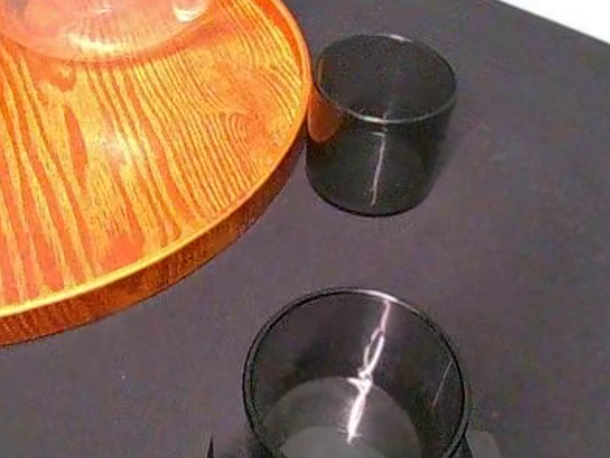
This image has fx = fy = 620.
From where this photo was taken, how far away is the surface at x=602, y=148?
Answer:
It's about 33.2 cm away.
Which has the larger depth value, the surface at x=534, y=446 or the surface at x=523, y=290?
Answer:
The surface at x=523, y=290 is farther.
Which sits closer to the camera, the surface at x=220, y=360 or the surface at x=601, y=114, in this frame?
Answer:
I'd say the surface at x=220, y=360.
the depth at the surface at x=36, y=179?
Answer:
Maybe 30.1 cm.
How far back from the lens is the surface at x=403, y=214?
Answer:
The surface at x=403, y=214 sits about 29.6 cm away.
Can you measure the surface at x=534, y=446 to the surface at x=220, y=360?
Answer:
Just about 12.3 cm.
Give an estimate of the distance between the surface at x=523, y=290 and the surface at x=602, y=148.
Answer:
I get 11.6 cm.
